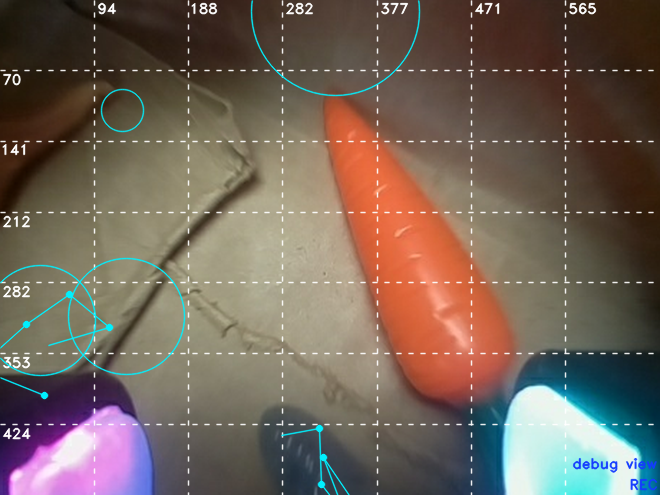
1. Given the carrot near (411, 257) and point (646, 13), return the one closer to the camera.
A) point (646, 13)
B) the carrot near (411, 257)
A) point (646, 13)
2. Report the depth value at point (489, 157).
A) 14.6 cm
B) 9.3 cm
A) 14.6 cm
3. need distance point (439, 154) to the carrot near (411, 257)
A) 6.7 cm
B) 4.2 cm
B) 4.2 cm
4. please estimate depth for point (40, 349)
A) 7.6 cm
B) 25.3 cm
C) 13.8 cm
C) 13.8 cm
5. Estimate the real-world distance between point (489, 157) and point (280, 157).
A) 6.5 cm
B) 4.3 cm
A) 6.5 cm
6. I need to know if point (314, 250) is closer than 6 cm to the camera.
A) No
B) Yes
A) No
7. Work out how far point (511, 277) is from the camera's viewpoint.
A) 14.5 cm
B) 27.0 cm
A) 14.5 cm
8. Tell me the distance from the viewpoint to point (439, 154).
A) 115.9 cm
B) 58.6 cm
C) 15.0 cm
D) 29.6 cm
C) 15.0 cm
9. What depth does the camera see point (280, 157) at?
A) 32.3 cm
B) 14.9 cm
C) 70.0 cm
B) 14.9 cm
